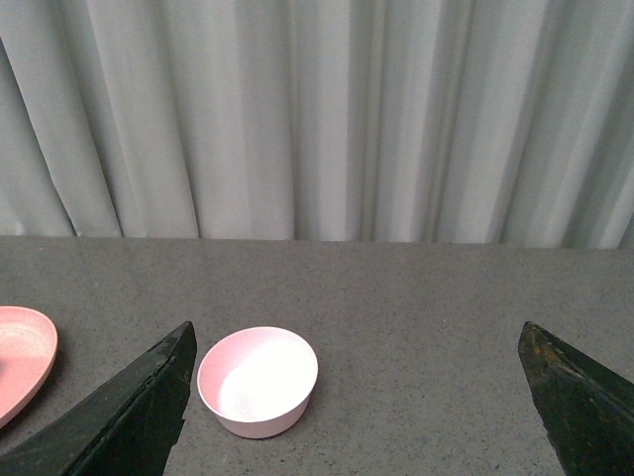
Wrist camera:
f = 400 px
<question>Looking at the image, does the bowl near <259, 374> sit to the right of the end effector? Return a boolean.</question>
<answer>False</answer>
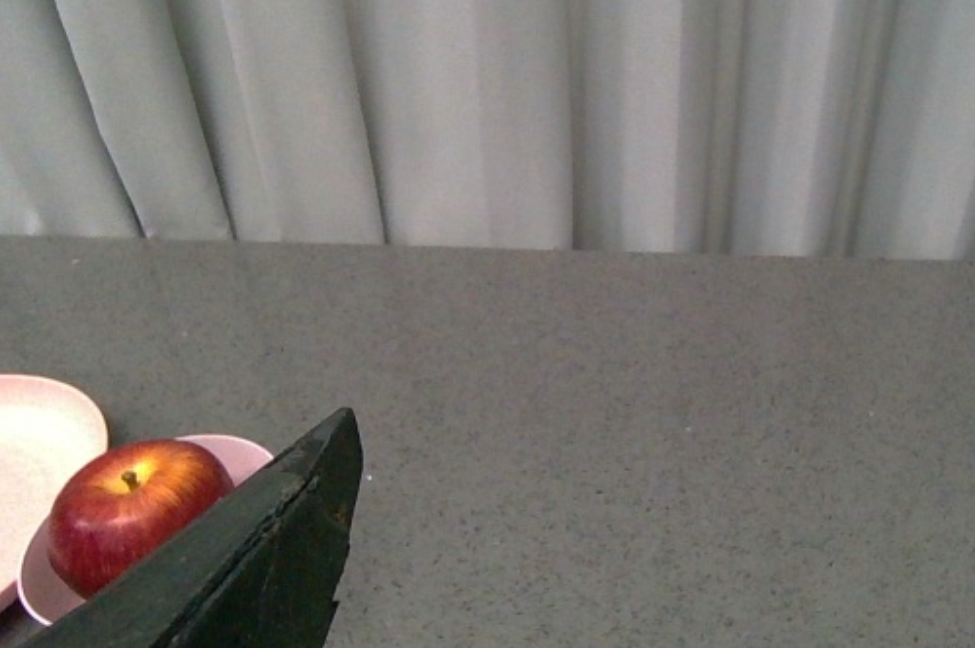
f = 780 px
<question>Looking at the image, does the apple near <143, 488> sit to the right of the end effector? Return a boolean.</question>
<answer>False</answer>
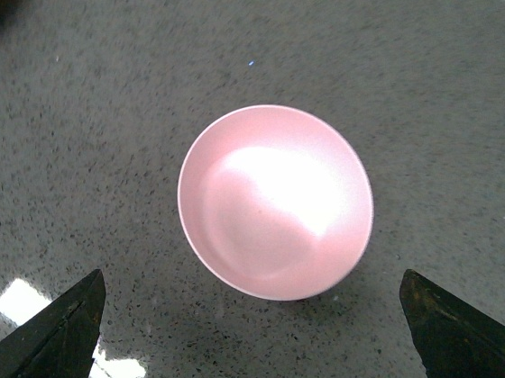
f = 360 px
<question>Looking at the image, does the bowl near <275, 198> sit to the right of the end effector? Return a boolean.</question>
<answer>True</answer>
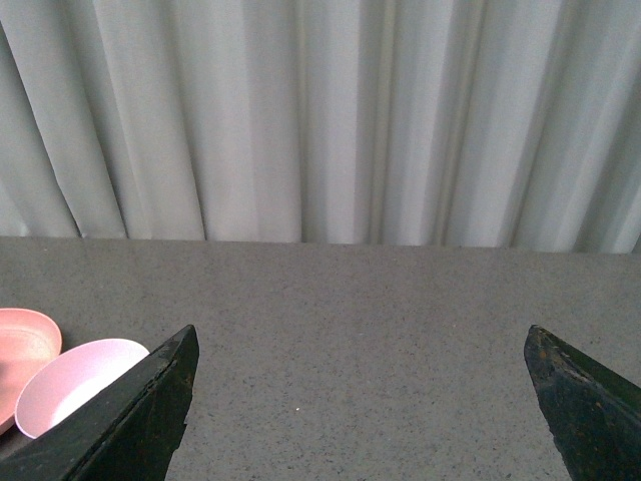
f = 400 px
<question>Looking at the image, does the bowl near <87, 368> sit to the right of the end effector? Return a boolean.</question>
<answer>False</answer>
